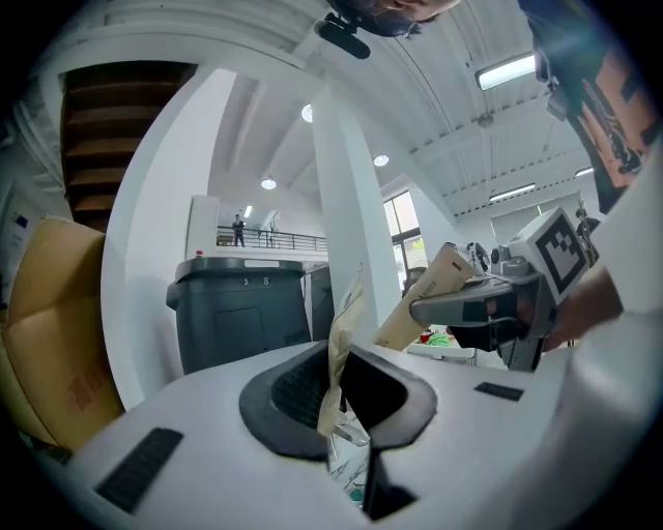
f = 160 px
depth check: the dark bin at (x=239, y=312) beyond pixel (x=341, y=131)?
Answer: No.
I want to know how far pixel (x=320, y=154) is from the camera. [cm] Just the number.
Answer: 81.6
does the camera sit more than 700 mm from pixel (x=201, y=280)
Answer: No.
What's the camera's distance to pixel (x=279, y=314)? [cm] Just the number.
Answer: 59.1
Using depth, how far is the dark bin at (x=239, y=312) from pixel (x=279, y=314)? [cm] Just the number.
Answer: 15.8
